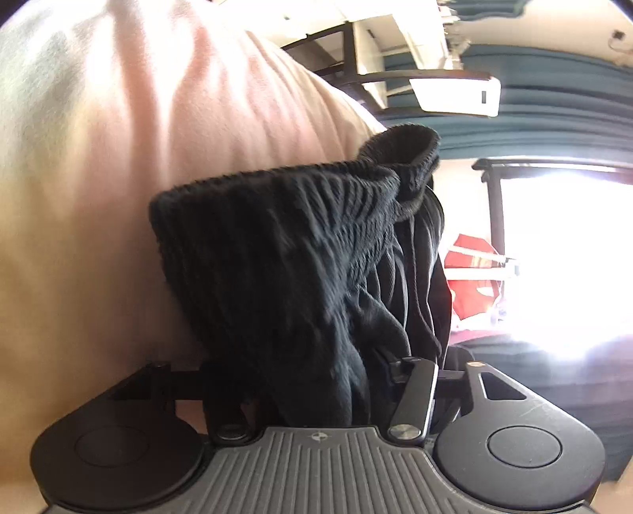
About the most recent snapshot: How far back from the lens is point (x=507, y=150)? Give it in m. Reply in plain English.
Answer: The depth is 1.34 meters.
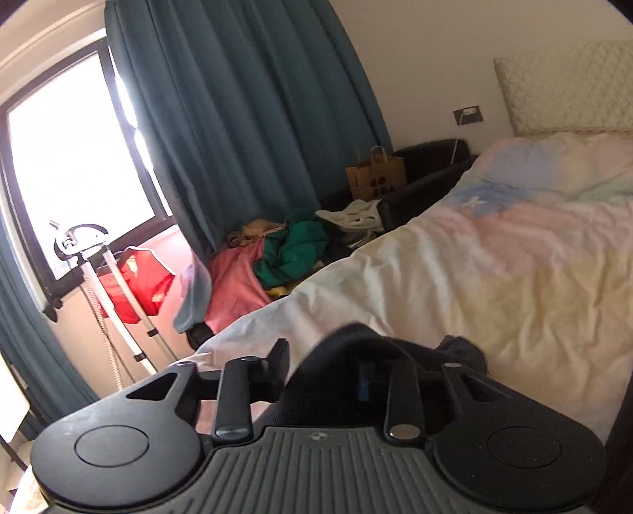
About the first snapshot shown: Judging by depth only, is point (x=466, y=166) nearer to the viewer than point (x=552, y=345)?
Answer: No
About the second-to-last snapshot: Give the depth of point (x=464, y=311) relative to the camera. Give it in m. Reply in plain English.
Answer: Roughly 1.32 meters.
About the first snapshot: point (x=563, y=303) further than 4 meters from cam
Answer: No
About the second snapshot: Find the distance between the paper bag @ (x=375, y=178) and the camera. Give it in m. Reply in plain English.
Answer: The camera is 1.49 meters from the paper bag @ (x=375, y=178).
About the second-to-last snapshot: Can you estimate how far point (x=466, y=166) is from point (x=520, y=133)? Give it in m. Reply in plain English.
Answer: Best guess: 0.42 meters.
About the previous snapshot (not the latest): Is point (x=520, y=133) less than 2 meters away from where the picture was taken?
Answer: Yes
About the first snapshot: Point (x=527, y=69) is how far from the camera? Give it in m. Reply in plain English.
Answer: Point (x=527, y=69) sits about 1.15 meters away.
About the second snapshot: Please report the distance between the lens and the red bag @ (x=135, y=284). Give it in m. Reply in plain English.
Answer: Somewhere near 1.04 meters.
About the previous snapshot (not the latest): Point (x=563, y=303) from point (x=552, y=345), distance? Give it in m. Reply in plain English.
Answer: Somewhere around 0.39 meters.
